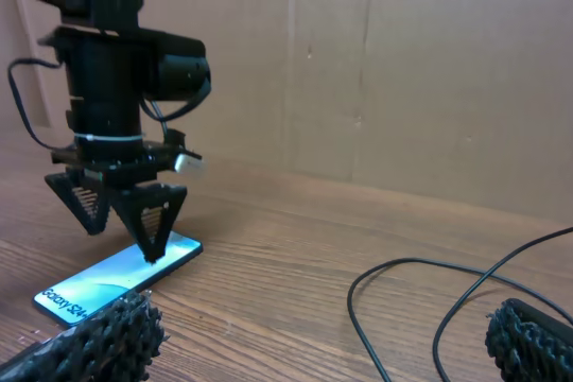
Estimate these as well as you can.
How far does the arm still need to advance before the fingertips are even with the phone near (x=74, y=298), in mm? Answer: Roughly 189 mm.
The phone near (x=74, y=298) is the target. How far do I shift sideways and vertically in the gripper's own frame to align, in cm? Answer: Left: 25.7 cm, then down: 16.9 cm.
